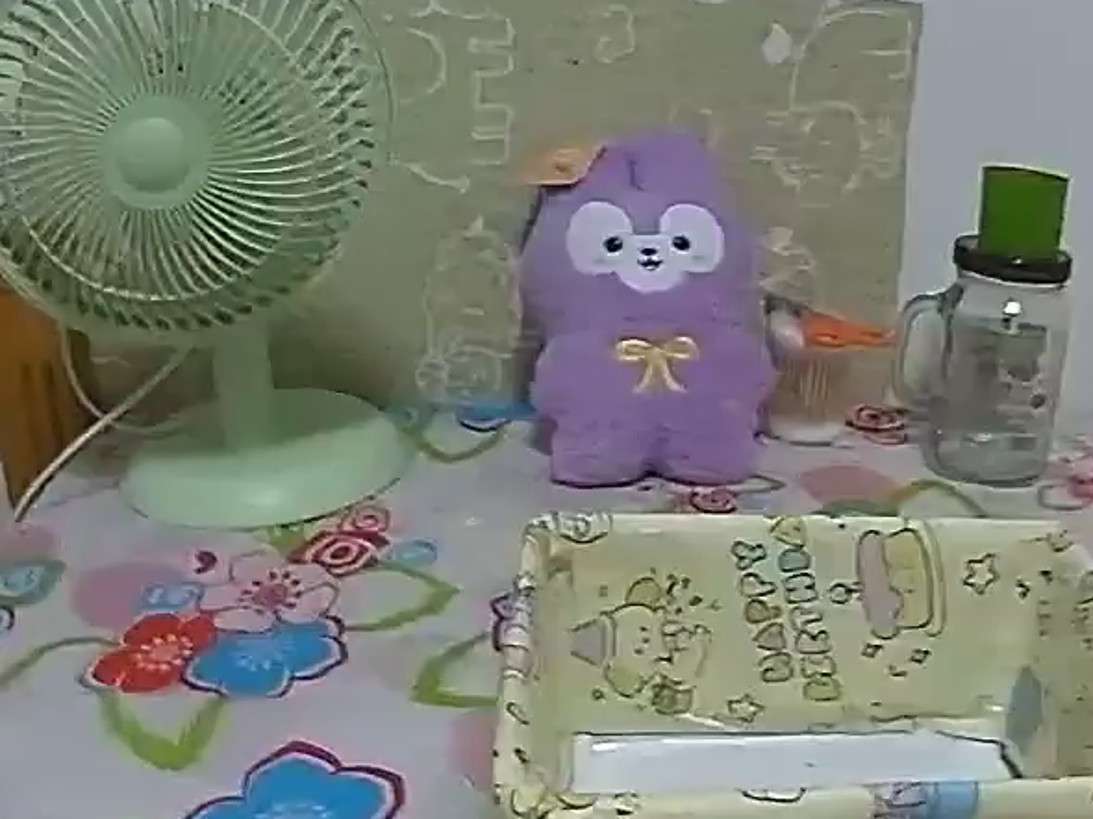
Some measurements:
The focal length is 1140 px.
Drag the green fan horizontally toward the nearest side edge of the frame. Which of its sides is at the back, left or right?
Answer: right
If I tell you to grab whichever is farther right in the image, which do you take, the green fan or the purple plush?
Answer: the purple plush
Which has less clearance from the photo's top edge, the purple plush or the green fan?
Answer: the green fan
